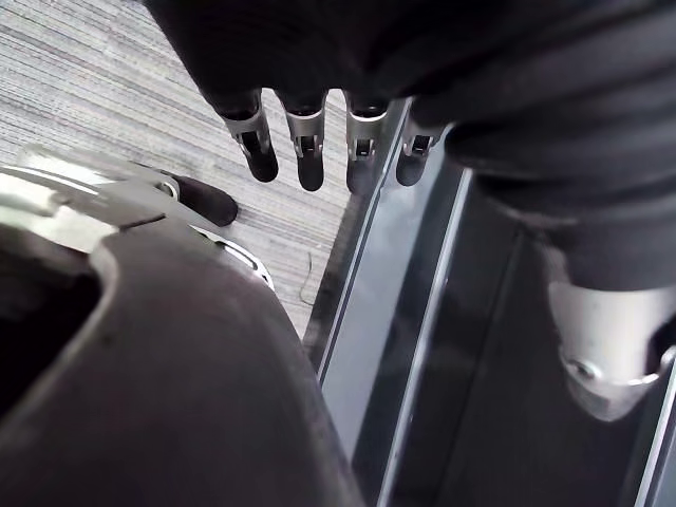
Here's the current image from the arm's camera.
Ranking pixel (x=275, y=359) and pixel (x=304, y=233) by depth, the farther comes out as pixel (x=304, y=233).
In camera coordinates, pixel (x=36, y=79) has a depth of 46 cm.
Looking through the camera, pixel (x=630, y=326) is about 8 cm away.
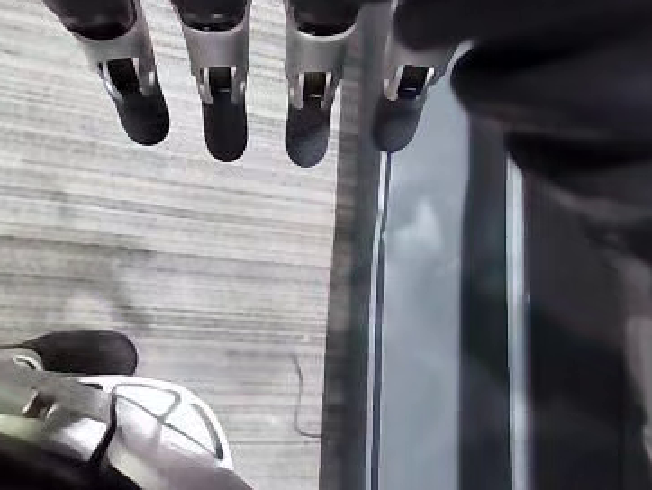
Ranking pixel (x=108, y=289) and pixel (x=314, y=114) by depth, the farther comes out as pixel (x=108, y=289).
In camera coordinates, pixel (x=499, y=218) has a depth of 65 cm.
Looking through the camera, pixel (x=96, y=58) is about 13 cm away.
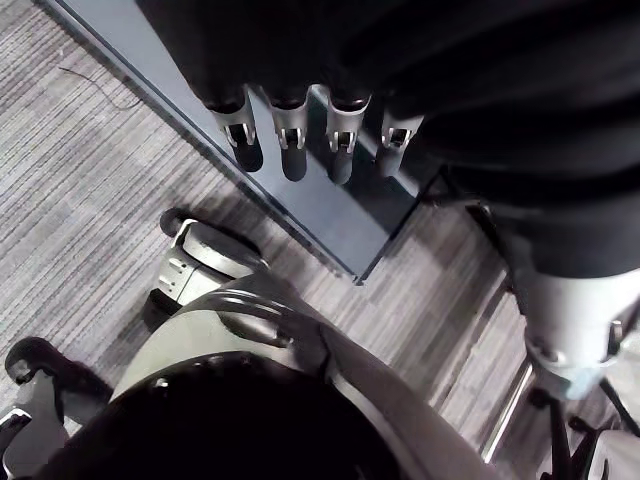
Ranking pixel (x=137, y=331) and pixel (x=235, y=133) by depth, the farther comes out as pixel (x=137, y=331).
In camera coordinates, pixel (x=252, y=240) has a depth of 62 cm.
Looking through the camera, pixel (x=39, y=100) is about 47 cm away.
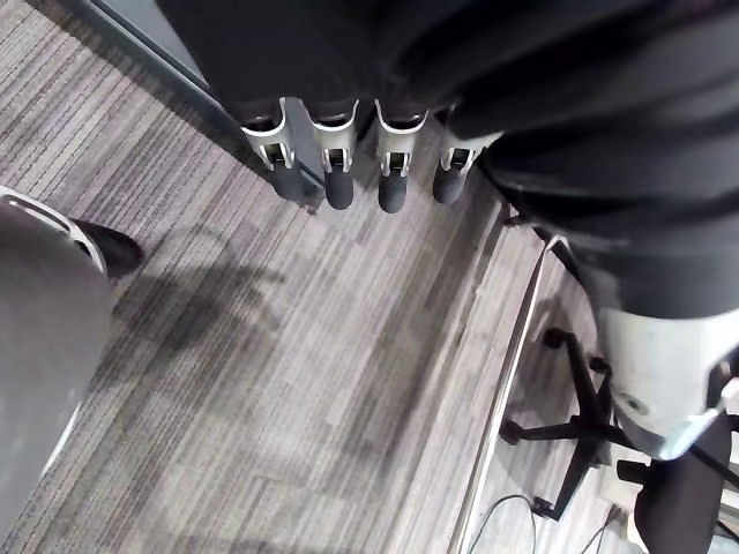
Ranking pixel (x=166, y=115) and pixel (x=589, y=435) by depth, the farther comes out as pixel (x=589, y=435).
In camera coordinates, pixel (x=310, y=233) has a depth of 67 cm.
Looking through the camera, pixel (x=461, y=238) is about 88 cm away.
